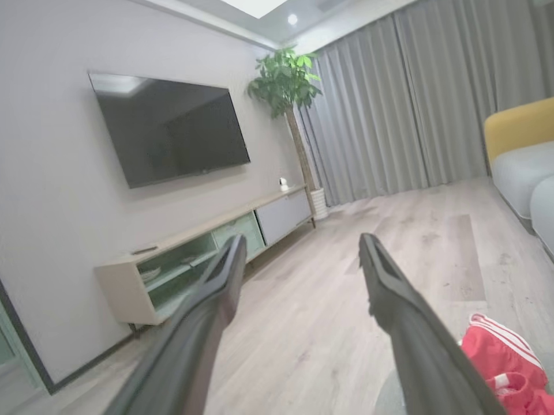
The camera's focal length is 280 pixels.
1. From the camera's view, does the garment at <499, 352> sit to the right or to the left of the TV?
right
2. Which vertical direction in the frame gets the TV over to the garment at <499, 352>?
down
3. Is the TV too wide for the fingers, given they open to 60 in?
no
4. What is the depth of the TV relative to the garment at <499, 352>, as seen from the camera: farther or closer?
farther
